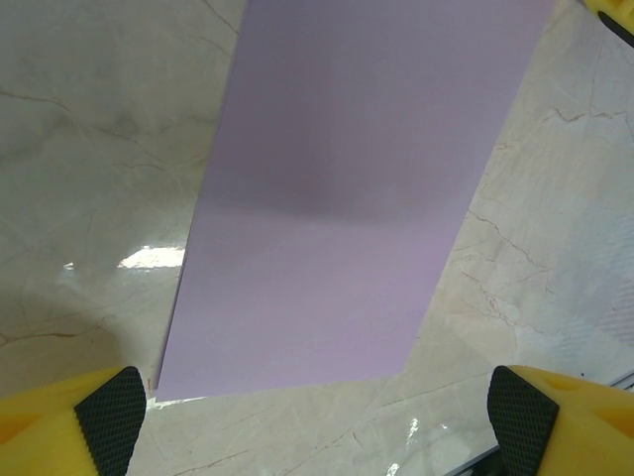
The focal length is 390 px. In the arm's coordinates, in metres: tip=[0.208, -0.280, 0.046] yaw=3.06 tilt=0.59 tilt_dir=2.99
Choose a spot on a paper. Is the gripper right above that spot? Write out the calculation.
Paper: pixel (364, 113)
Where the gripper would land: (256, 318)
Error right in the image ≈ 0.037 m
Error up in the image ≈ 0.055 m
Image right, in the arm's axes = (cos(yaw), sin(yaw)) = (cos(3.06), sin(3.06)) = (-0.997, 0.082)
Image up, in the arm's axes = (-sin(yaw), cos(yaw)) = (-0.082, -0.997)
Move = error right × image right + error up × image up = 0.037 × (-0.997, 0.082) + 0.055 × (-0.082, -0.997) = (-0.041, -0.052) m
New position = tip + move = (0.208, -0.280) + (-0.041, -0.052) = (0.167, -0.332) m
Length of the move = √((-0.041)² + (-0.052)²) = 0.066 m
Lined up (within 0.02 m)? 0.066 ≥ 0.02, so no
